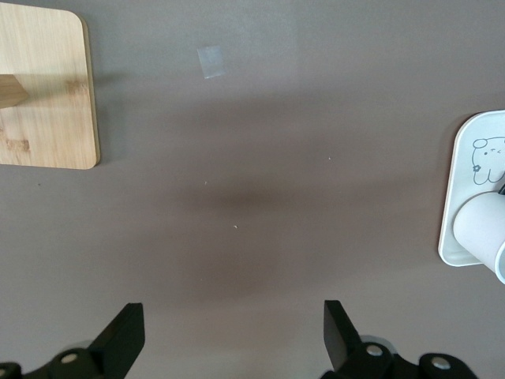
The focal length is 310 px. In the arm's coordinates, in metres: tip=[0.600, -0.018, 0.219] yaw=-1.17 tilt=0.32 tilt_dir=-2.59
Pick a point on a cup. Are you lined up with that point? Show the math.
Cup: at (479, 221)
Going straight down, the gripper lands at: (236, 171)
Error right in the image ~ 0.297 m
Error up in the image ~ -0.063 m
Image right, in the arm's axes = (cos(yaw), sin(yaw)) = (cos(-1.17), sin(-1.17)) = (0.390, -0.921)
Image up, in the arm's axes = (-sin(yaw), cos(yaw)) = (0.921, 0.390)
Move = error right * image right + error up * image up = 0.297 * (0.390, -0.921) + (-0.063) * (0.921, 0.390) = (0.058, -0.298) m
Goal = tip + move = (0.600, -0.018) + (0.058, -0.298) = (0.658, -0.316) m
Length of the move = sqrt(0.058**2 + (-0.298)**2) = 0.304 m
Lined up (within 0.02 m)? 0.304 >= 0.02, so no
